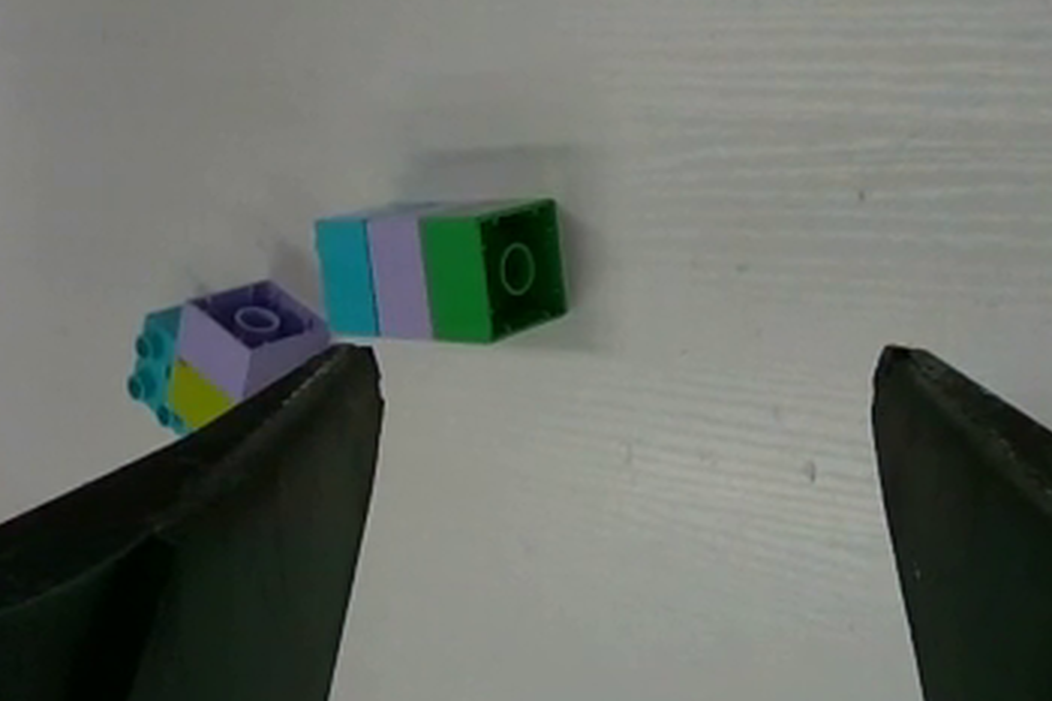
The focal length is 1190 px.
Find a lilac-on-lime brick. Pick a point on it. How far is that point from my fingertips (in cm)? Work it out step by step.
Where the fingertips would meet: pixel (621, 371), depth ≈ 14.9 cm
Lilac-on-lime brick: pixel (253, 332), depth ≈ 35.0 cm
Forward = object depth - fingertip depth = 35.0 - 14.9 = 20.1 cm
Right of the fingertips ≈ -10.9 cm
Down from the fingertips ≈ 1.7 cm
Total distance = √(forward² + right² + down²) = √(20.1² + (-10.9)² + 1.7²) = 22.9 cm
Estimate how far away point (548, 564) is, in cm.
32.9
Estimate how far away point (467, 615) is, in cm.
35.0
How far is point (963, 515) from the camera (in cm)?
10.9
